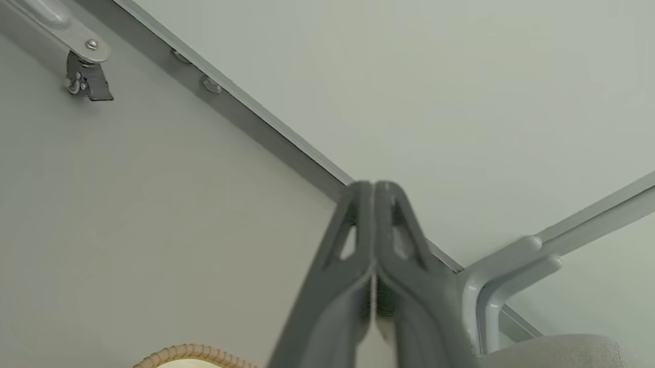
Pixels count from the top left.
3D distance between the surface at (380, 169) and the surface at (452, 222): 176 mm
viewer distance to the surface at (452, 222): 877 mm
the surface at (380, 169) depth: 819 mm
nearer of the surface at (522, 178) and the surface at (332, 7): The surface at (332, 7)
depth to the surface at (157, 302): 589 mm
